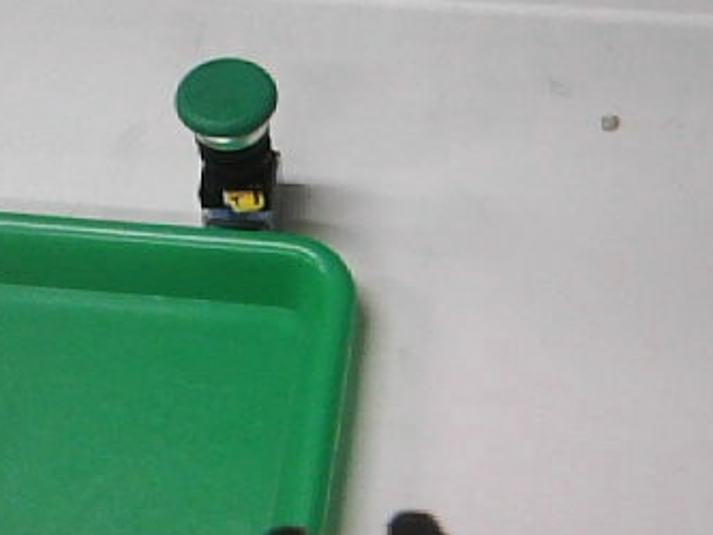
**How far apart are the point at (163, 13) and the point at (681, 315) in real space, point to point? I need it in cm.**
28.9 cm

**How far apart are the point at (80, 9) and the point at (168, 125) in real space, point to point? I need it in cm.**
9.4 cm

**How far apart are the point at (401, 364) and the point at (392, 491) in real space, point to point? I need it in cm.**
5.3 cm

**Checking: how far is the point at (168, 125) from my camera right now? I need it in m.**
0.488 m

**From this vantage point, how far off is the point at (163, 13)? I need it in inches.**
21.0 in

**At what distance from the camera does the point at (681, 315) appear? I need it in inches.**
16.8 in

